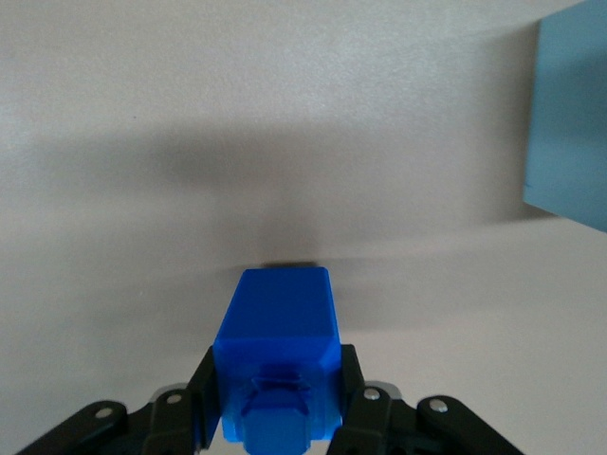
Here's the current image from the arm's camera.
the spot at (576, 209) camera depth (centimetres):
15.9
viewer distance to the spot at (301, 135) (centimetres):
18.7
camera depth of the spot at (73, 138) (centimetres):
18.5
